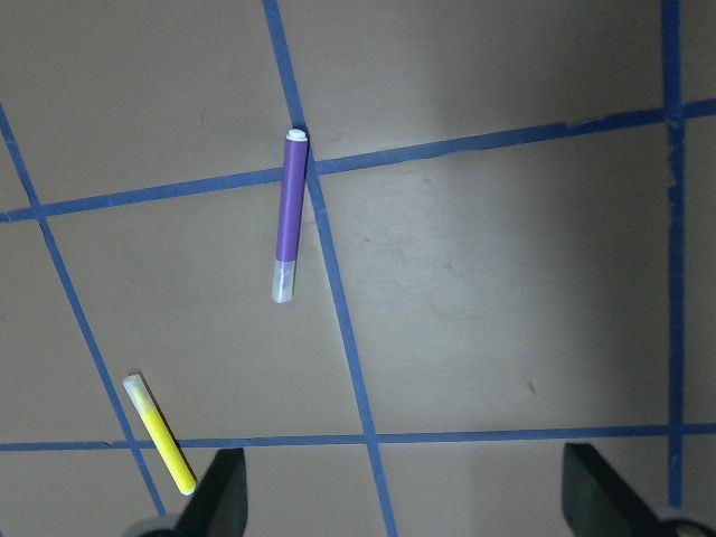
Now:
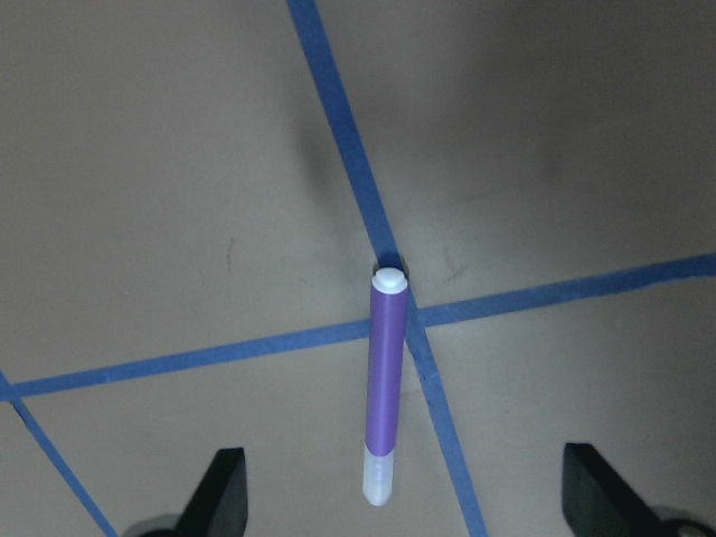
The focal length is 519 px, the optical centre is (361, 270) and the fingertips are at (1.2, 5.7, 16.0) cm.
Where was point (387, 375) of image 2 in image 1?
[290, 198]
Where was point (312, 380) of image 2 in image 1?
[245, 211]
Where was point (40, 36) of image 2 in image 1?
out of view
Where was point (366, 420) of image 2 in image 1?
[277, 238]
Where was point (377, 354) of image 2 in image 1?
[285, 183]
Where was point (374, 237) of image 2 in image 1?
[290, 110]
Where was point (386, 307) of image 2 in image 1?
[291, 150]
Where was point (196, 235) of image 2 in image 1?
[184, 101]
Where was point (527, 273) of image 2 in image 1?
[379, 141]
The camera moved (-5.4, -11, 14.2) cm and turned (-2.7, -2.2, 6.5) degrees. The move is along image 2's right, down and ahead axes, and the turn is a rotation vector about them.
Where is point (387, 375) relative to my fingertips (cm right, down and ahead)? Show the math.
Same point in image 1: (290, 198)
Lens distortion: small
Corrected for the turn = (290, 198) rotated by (2.7, 2.2, -6.5) degrees = (301, 181)
Disparity in y = 181 - 375 = -194 px
Pixels from centre = 181 - 270 = -89 px
Depth = (focal length * move down - pixels from centre * move ahead) / disparity = (519 * (-11) - (-89) * 14.2) / (-194) = (-5709 - (-1263.8)) / (-194) = -4445.2 / (-194) = 22.9 cm
Right of the camera = (x - centre x) * depth / focal length = (387 - 361) * 22.9 / 519 = 1.1 cm
Down from the camera = (y - centre y) * depth / focal length = (375 - 270) * 22.9 / 519 = 4.6 cm
From the fingertips = (right, down, depth) - fingertips = (1.1, 4.6, 22.9) - (1.2, 5.7, 16.0) = (-0.1, -1.1, 6.9) cm
Between the fingers? no
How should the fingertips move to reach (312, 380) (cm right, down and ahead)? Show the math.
Same point in image 1: (245, 211)
Lens distortion: small
Corrected for the turn = (245, 211) rotated by (2.7, 2.2, -6.5) degrees = (258, 199)
Disparity in y = 199 - 380 = -181 px
Pixels from centre = 199 - 270 = -71 px
Depth = (focal length * move down - pixels from centre * move ahead) / disparity = (519 * (-11) - (-71) * 14.2) / (-181) = (-5709 - (-1008.2)) / (-181) = -4700.8 / (-181) = 26.0 cm
Right of the camera = (x - centre x) * depth / focal length = (312 - 361) * 26.0 / 519 = -2.5 cm
Down from the camera = (y - centre y) * depth / focal length = (380 - 270) * 26.0 / 519 = 5.5 cm
From the fingertips = (right, down, depth) - fingertips = (-2.5, 5.5, 26.0) - (1.2, 5.7, 16.0) = (-3.7, -0.2, 10.0) cm
Between the fingers? no
